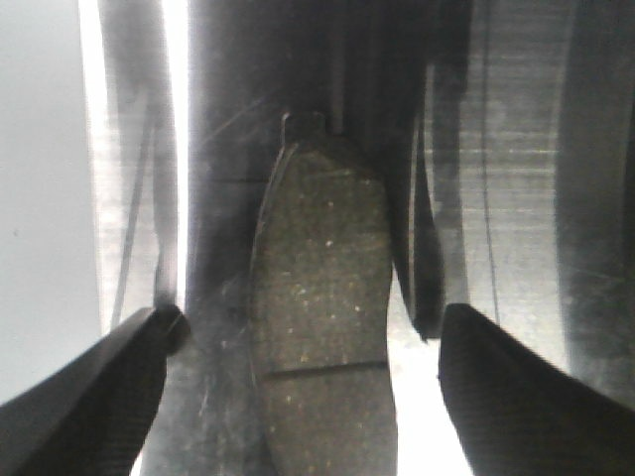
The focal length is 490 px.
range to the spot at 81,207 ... 13 cm
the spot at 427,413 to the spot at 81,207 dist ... 11 cm
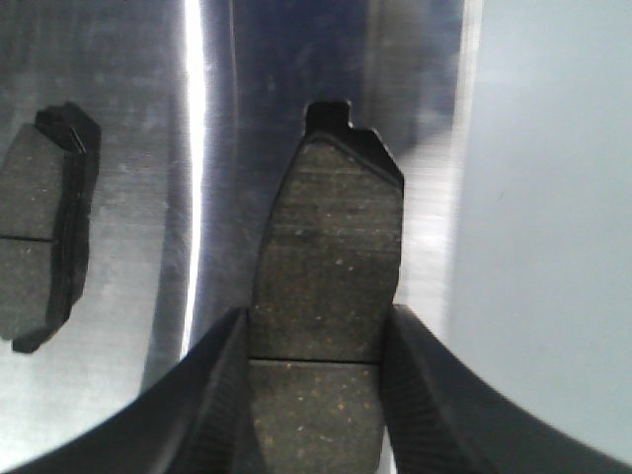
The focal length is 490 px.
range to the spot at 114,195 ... 23 cm
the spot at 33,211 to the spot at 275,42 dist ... 13 cm
